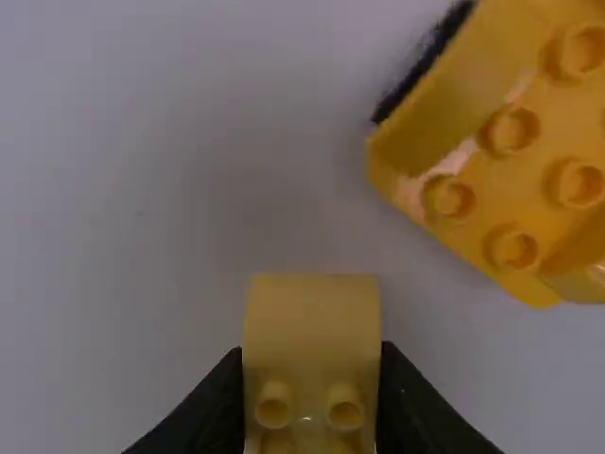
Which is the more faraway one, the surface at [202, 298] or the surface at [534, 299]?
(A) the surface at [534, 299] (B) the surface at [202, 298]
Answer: B
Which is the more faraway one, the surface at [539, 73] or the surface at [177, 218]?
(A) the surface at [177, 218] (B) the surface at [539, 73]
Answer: A
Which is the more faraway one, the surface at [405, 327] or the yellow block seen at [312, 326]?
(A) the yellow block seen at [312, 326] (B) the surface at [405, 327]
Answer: B
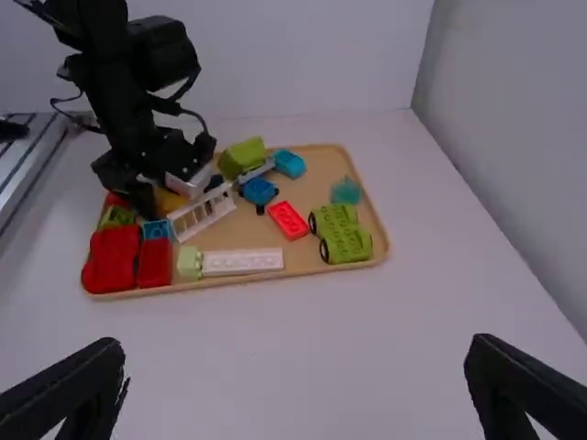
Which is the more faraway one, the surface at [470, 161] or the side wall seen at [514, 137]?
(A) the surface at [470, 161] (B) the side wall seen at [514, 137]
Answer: A
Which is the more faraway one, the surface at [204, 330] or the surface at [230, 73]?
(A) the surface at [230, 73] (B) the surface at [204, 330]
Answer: A
